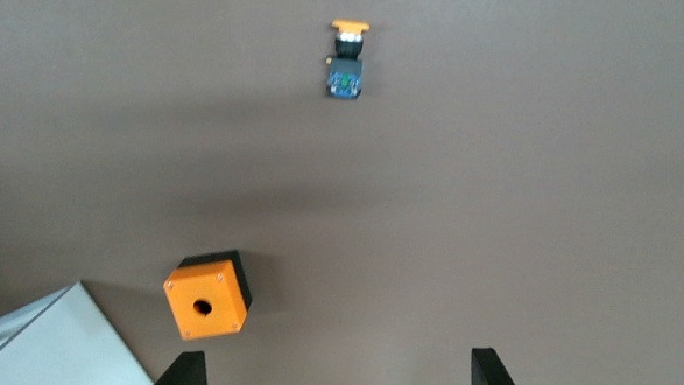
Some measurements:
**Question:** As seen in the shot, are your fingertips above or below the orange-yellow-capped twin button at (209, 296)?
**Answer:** Below.

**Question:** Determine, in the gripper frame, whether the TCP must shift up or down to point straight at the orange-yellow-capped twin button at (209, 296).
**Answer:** Down.

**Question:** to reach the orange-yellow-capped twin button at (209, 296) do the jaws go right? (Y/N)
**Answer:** N.

